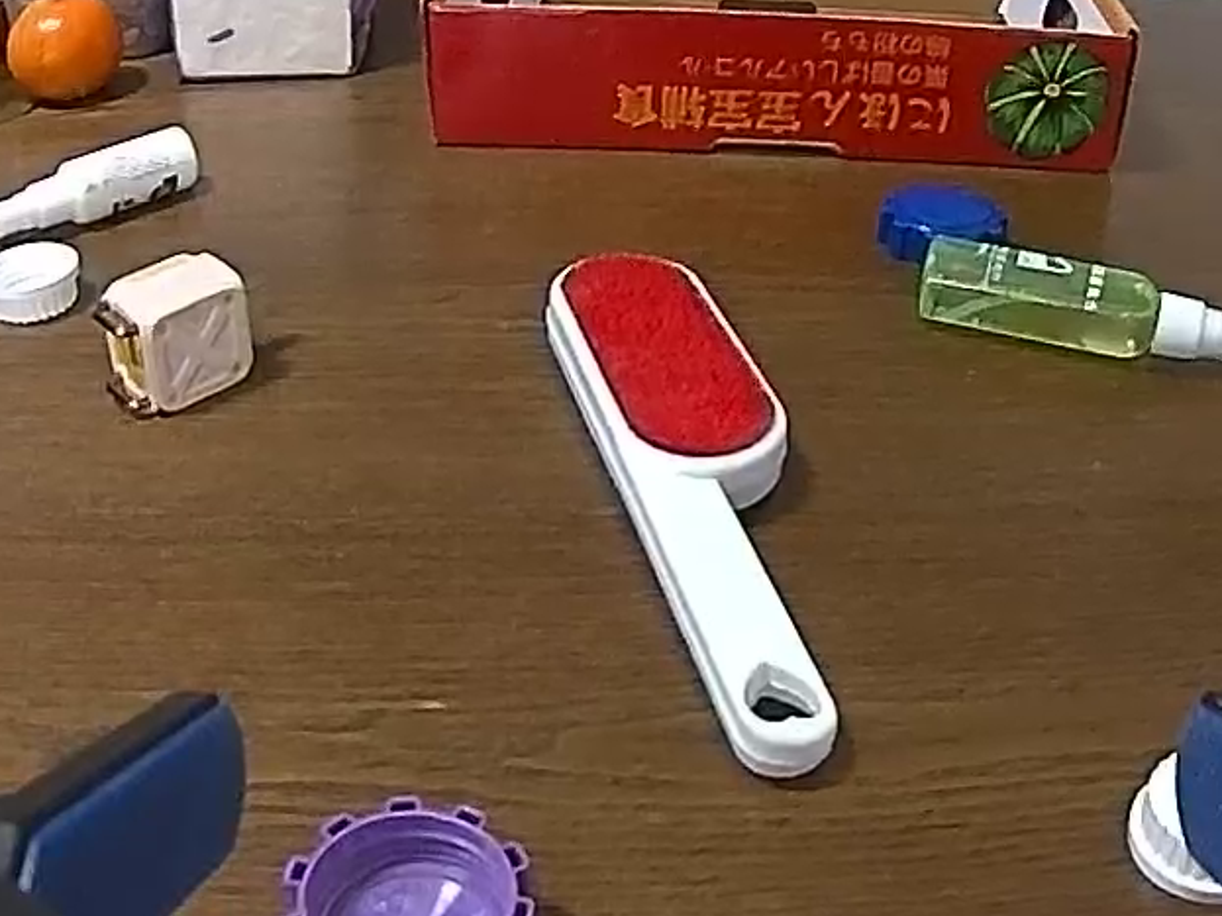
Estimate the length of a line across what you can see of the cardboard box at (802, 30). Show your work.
Physical span ≈ 32.2 cm
Edge pixels: (423, 14), (1135, 44)
Apparent span = √((1135 - 423)² + (44 - 14)²) = 713 px
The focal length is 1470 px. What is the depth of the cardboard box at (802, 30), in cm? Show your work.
Depth = focal length × physical span / apparent span = 1470 × 32.2 / 713 = 66.4 cm
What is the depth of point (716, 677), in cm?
36.2
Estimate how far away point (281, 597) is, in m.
0.403
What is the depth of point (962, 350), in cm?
53.6
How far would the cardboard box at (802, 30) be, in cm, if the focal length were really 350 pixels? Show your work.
Depth = focal length × physical span / apparent span = 350 × 32.2 / 713 = 15.8 cm
